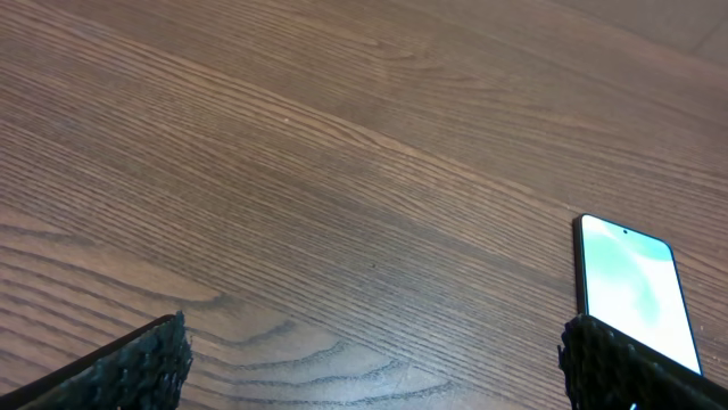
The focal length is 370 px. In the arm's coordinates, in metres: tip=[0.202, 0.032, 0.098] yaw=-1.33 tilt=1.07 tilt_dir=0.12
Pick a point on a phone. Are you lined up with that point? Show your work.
Phone: pixel (628, 279)
Going straight down, the gripper lands at: (312, 395)
Error right in the image ≈ 0.214 m
Error up in the image ≈ 0.077 m
Image right, in the arm's axes = (cos(yaw), sin(yaw)) = (cos(-1.33), sin(-1.33)) = (0.238, -0.971)
Image up, in the arm's axes = (-sin(yaw), cos(yaw)) = (0.971, 0.238)
Move = error right × image right + error up × image up = 0.214 × (0.238, -0.971) + 0.077 × (0.971, 0.238) = (0.126, -0.189) m
New position = tip + move = (0.202, 0.032) + (0.126, -0.189) = (0.328, -0.157) m
Distance to move = √(0.126² + (-0.189)²) = 0.227 m
Lined up (within 0.02 m)? 0.227 ≥ 0.02, so no
